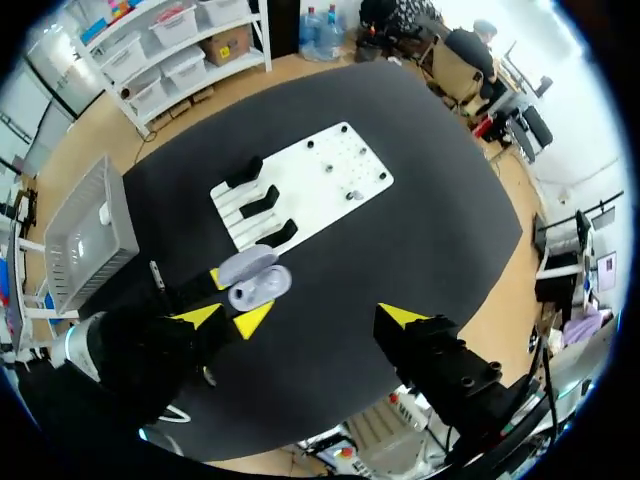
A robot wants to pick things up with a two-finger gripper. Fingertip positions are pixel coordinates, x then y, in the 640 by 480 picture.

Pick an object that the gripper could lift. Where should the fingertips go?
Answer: [[254, 196], [268, 217]]

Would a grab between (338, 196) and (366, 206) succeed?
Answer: Yes

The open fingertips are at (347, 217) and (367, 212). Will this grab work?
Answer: No

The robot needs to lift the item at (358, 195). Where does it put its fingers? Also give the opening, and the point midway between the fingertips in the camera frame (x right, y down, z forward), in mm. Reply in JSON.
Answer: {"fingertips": [[341, 208], [362, 189]], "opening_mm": 53, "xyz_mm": [73, -57, 342]}

